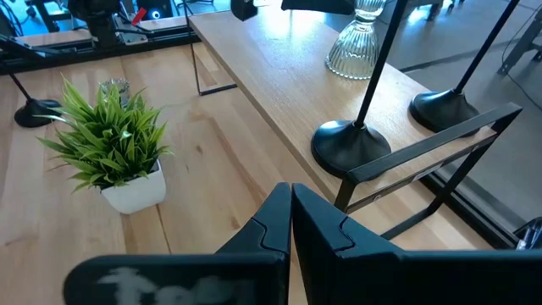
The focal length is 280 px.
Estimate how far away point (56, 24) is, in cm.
232.7
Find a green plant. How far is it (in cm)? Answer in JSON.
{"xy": [107, 146], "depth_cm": 27.5}
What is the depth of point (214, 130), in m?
0.469
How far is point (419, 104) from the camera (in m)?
0.280
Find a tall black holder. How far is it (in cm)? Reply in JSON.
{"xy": [439, 109], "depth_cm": 26.4}
